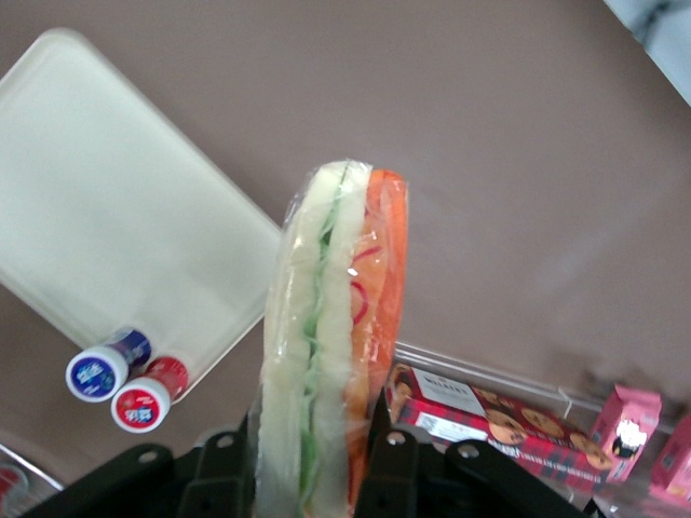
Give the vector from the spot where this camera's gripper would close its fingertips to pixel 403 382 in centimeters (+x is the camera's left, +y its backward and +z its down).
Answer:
(-6.7, -29.8, 8.1)

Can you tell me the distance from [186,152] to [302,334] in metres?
0.41

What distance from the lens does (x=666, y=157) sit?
50.8 cm

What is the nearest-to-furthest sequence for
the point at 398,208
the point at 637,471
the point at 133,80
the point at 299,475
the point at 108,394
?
the point at 299,475 → the point at 398,208 → the point at 108,394 → the point at 133,80 → the point at 637,471

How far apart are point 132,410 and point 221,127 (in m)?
0.32

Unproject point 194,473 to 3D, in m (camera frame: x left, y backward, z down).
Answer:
(0.036, -0.096, 0.050)

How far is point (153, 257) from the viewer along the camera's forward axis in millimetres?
490

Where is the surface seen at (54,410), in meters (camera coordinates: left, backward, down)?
(0.369, -0.513, 0.189)

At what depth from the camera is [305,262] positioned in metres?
0.14

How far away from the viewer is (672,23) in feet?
1.59

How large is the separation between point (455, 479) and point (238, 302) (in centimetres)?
43.5

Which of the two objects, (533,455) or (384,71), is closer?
(533,455)

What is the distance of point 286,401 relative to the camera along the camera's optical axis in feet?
0.40

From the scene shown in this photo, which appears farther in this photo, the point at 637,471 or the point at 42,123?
the point at 637,471

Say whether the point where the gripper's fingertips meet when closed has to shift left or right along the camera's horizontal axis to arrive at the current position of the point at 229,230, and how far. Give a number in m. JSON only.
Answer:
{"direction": "left", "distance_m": 0.133}

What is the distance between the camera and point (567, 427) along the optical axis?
0.49 meters

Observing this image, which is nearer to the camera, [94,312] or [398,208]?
[398,208]

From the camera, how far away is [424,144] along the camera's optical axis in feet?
1.61

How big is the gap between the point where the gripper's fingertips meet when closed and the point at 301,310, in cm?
4.3

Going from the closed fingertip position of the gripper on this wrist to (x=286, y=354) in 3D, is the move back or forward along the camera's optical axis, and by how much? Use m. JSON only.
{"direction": "back", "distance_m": 0.028}

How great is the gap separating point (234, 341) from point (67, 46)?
0.38 meters

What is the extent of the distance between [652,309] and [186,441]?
62.5 cm

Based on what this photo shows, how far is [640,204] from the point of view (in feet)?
1.69

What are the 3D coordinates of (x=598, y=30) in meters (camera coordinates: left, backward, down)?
(-0.291, -0.482, -0.268)

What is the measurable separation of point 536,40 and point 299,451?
53.0cm

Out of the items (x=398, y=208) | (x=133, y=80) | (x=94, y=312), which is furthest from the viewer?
(x=94, y=312)

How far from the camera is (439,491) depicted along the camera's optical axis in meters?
0.10
